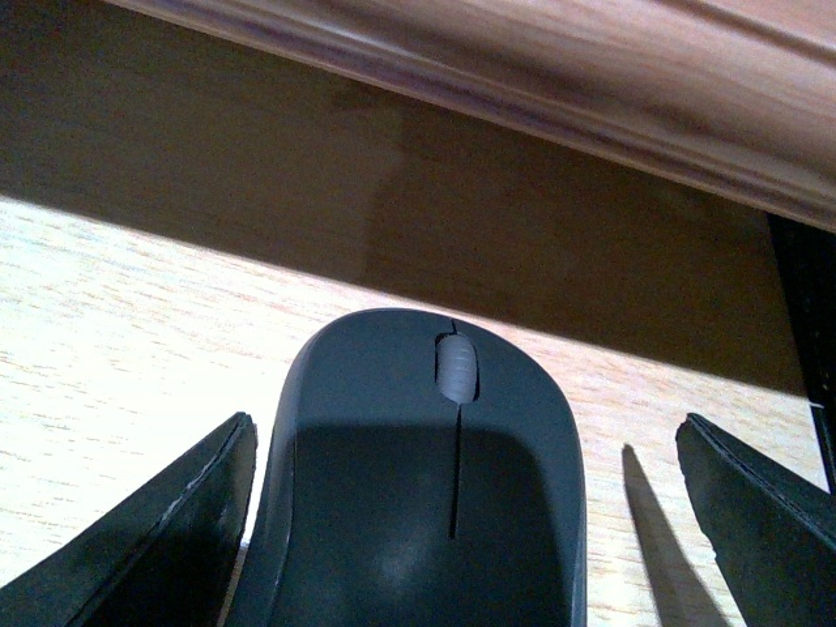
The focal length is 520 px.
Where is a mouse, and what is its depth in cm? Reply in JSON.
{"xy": [418, 497], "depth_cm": 8.3}
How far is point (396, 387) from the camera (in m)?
0.094
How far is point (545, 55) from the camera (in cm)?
7.2
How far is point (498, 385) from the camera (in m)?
0.100
